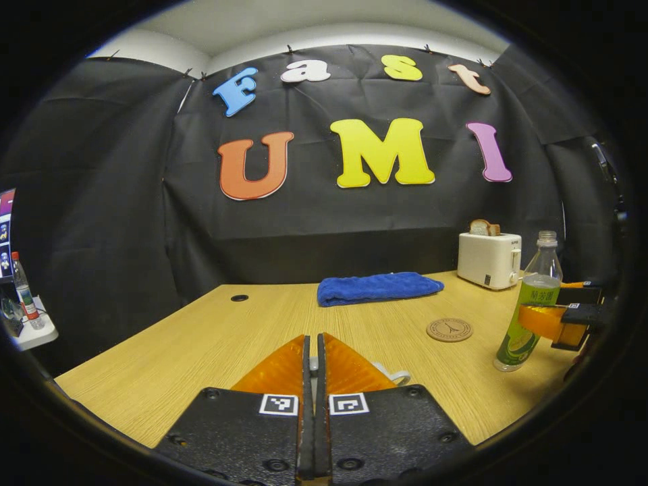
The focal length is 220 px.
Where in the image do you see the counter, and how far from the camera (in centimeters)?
(183, 344), 28.6 centimeters

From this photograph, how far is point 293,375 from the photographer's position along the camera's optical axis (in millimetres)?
90

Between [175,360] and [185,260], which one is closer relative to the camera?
[175,360]

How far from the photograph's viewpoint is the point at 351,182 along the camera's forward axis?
26.28 inches

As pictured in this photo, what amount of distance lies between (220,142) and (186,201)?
11.90 inches

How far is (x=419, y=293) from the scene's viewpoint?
0.489 meters

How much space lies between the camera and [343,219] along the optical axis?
67.1 centimetres

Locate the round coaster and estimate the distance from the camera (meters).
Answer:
[450,329], 0.299 meters

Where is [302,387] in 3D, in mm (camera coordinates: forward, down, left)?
(79, 77, 9)

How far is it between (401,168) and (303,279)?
1.751 ft

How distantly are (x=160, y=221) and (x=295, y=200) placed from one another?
0.543m

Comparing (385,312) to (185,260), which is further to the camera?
(185,260)

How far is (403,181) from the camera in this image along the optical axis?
0.644 m

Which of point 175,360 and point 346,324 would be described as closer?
point 175,360

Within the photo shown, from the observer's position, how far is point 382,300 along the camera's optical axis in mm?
500

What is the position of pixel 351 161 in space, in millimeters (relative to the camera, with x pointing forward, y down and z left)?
(662, -304, -93)

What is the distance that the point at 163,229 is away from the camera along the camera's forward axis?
67.3 centimetres

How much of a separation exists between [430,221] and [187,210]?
33.93 inches

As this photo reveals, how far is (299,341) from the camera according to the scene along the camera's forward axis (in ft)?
0.437
